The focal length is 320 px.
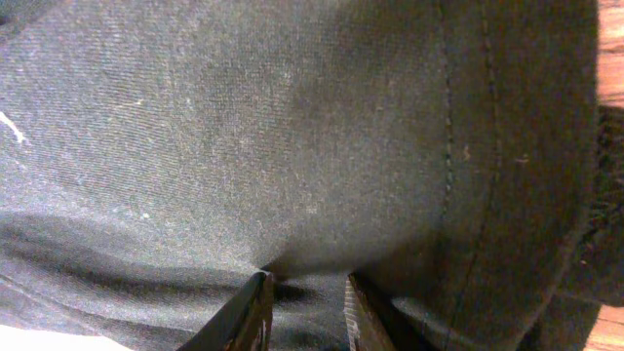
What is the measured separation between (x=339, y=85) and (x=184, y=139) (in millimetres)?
42

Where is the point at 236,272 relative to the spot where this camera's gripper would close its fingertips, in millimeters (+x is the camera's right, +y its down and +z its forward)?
(-23, -3, 7)

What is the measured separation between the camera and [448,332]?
3.32 inches

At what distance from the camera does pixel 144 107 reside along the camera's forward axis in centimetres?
7.9

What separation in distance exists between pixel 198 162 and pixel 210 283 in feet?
0.161

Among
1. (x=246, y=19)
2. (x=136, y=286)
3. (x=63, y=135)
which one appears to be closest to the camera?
(x=246, y=19)

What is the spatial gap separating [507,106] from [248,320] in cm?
7.1

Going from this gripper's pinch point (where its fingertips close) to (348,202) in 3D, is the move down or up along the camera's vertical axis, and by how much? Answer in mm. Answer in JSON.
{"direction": "up", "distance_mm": 28}

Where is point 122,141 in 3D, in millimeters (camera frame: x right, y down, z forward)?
(-50, -9, 84)

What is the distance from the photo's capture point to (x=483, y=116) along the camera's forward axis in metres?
0.063

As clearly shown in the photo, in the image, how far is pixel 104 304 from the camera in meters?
0.120

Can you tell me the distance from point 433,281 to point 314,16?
0.069 metres

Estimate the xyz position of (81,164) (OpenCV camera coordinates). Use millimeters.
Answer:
(-65, -3, 90)

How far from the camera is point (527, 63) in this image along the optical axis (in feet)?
0.186

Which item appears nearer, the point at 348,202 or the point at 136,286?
the point at 348,202

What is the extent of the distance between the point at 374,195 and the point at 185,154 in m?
0.049

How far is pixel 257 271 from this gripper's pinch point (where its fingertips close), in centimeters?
1.6

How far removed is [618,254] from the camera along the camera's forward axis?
0.065 meters

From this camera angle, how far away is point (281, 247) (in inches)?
3.55

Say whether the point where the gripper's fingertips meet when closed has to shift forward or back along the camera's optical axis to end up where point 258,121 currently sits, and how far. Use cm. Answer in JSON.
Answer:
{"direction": "back", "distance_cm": 2.0}

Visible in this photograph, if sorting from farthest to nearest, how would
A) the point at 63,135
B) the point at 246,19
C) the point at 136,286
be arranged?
1. the point at 136,286
2. the point at 63,135
3. the point at 246,19

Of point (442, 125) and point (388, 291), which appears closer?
point (442, 125)

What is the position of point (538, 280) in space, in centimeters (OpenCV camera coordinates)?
(5.1, 2.4, 7.0)

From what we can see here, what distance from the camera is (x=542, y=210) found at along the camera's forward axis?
0.213ft

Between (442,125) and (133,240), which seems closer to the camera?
(442,125)

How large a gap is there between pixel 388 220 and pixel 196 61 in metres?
0.058

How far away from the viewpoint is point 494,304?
7.6 centimetres
